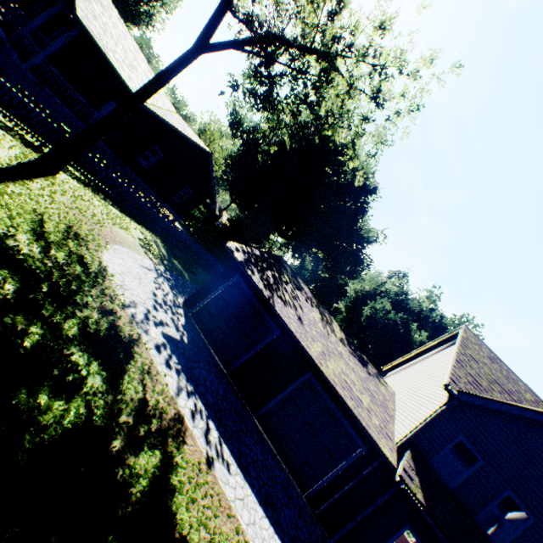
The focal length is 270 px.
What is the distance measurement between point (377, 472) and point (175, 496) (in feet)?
27.3

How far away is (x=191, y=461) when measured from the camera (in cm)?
610

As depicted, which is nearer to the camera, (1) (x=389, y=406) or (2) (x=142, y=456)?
(2) (x=142, y=456)

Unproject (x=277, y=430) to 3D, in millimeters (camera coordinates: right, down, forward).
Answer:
(260, 6505, 11102)

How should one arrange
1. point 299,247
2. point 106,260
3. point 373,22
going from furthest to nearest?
point 299,247 > point 373,22 > point 106,260

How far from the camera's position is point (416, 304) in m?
49.5

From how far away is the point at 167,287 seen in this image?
42.3 feet

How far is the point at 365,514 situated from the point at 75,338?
10264 millimetres

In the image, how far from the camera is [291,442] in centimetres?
1091

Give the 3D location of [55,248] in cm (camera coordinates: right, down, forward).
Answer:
(-556, -60, 699)

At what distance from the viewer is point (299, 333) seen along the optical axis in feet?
36.2

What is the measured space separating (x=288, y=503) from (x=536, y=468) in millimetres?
8666

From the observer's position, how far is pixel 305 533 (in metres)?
8.54

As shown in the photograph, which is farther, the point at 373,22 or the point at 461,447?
the point at 461,447

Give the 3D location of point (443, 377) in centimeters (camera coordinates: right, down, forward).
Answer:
(787, 487, 1243)

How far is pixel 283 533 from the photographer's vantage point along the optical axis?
7473 millimetres

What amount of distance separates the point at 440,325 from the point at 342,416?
41.9 meters

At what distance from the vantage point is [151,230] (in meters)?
17.2

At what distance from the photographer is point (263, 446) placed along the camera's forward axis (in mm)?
10156

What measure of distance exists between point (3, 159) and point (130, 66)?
12.0m

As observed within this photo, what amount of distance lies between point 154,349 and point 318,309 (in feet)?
32.7

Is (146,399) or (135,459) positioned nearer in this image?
(135,459)

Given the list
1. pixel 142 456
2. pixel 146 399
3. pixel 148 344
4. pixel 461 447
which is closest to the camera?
pixel 142 456
